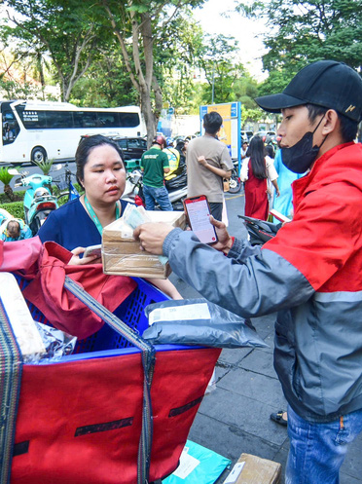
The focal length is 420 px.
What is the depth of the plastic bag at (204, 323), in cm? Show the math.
Edge pixels: (142, 336), (266, 344)
True size ≈ 37.5 cm
Size in pixels = √((266 - 142)² + (344 - 336)²) = 124 px
Depth = focal length × true size / size in pixels = 420 × 37.5 / 124 = 127.0 cm
